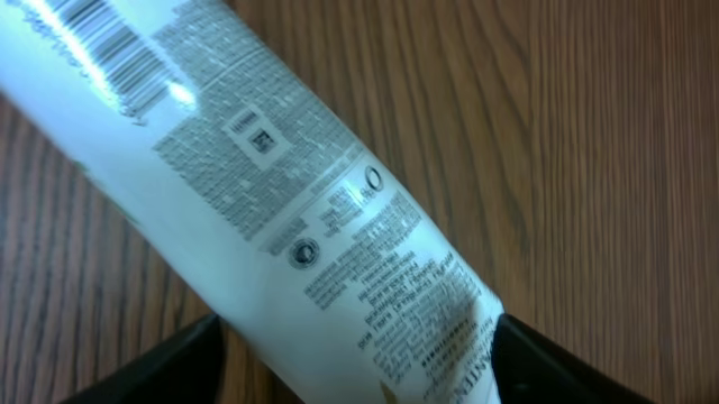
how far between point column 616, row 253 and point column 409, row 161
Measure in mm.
About 122 mm.
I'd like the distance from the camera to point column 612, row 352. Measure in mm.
It's roughly 178 mm from the lens.
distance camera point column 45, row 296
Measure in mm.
About 108 mm from the camera.
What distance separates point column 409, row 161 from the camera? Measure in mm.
That's 148 mm.
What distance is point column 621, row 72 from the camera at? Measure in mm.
It's roughly 188 mm from the lens.
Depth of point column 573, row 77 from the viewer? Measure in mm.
It's 178 mm away.
